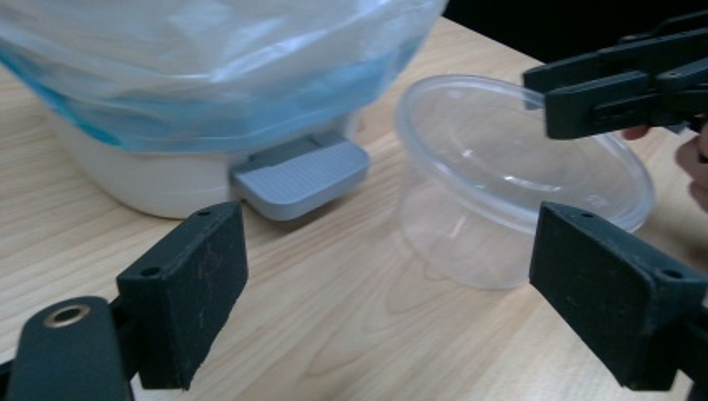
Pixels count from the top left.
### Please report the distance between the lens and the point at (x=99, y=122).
The distance from the camera to the point at (x=99, y=122) is 5 in.

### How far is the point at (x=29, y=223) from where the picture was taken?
From the viewpoint of this photo, the point at (x=29, y=223) is 7 in away.

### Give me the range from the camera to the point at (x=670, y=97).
The image puts the point at (x=670, y=97) at a depth of 6 in.

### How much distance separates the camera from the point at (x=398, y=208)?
The camera is separated from the point at (x=398, y=208) by 9 in.

